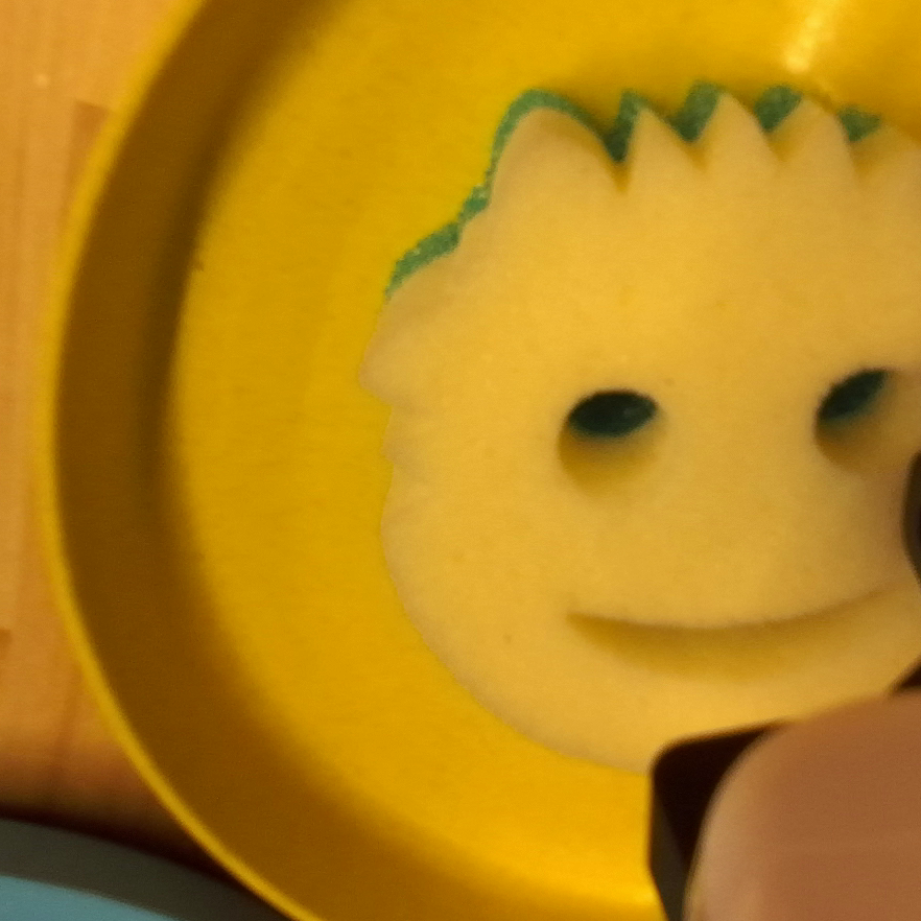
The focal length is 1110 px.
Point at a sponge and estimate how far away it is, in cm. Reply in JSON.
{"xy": [708, 304], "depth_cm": 14.5}
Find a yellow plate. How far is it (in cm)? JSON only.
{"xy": [270, 327], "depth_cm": 17.5}
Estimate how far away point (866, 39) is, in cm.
16.6
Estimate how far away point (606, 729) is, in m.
0.171
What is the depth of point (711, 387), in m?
0.150
